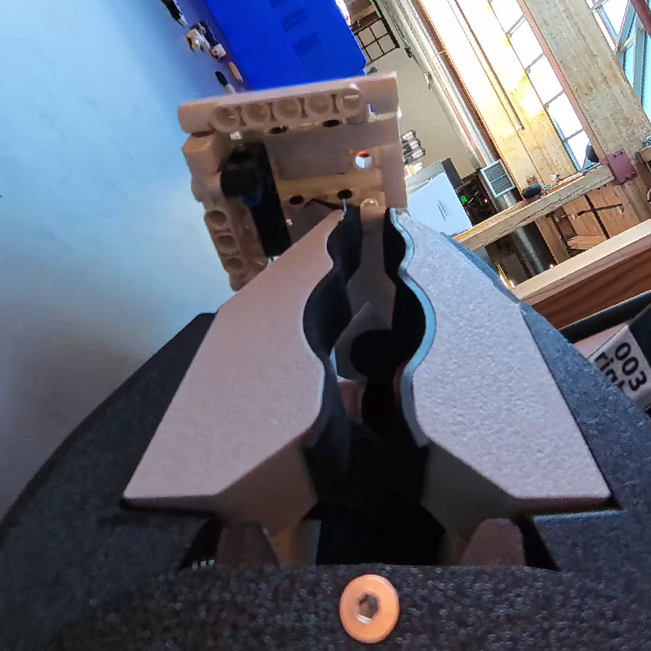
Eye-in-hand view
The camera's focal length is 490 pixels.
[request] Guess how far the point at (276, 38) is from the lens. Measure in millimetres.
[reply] 409 millimeters
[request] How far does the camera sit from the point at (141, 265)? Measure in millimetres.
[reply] 158 millimeters
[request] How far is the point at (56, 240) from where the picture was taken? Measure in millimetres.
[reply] 130 millimeters
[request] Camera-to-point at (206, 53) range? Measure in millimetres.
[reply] 343 millimeters
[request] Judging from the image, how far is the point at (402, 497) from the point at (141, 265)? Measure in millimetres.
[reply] 112 millimeters
